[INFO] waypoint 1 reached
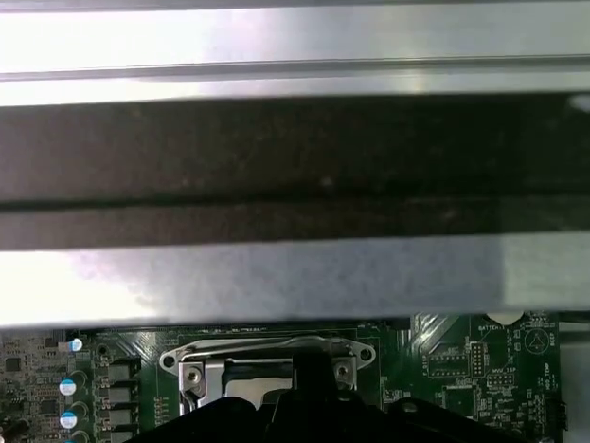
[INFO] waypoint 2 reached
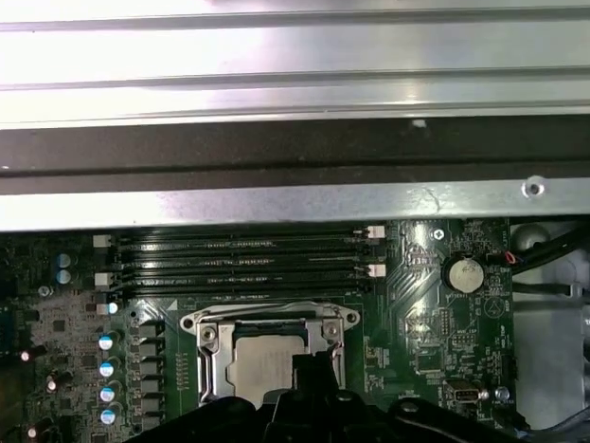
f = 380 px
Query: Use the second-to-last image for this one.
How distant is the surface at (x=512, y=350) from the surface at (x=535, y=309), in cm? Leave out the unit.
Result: 18.2
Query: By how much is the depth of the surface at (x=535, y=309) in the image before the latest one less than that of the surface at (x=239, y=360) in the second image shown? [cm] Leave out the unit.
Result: 17.6
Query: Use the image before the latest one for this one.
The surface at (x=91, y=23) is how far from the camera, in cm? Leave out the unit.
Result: 20.3
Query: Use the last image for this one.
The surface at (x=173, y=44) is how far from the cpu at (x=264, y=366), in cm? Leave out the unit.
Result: 20.7
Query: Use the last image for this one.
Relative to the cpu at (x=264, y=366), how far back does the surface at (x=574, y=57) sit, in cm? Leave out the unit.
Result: 4.1
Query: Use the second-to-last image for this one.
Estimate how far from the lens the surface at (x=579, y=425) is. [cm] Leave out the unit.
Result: 19.7
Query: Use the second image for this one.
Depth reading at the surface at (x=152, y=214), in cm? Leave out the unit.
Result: 6.8
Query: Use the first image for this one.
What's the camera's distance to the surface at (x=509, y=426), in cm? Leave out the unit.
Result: 18.2
